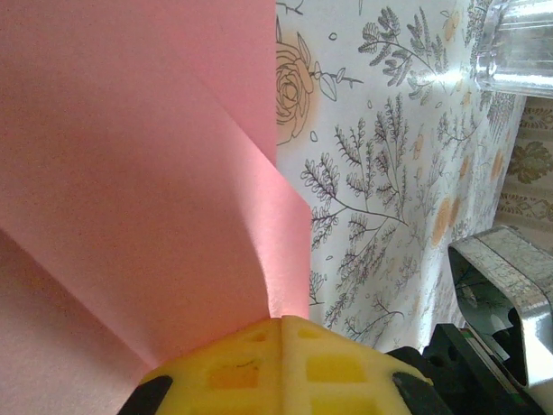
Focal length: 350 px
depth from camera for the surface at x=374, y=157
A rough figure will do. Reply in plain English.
15 centimetres.
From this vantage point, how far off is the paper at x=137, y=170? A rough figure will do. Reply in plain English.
Somewhere near 6 centimetres.
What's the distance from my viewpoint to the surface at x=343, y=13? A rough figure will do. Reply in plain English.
11 centimetres.
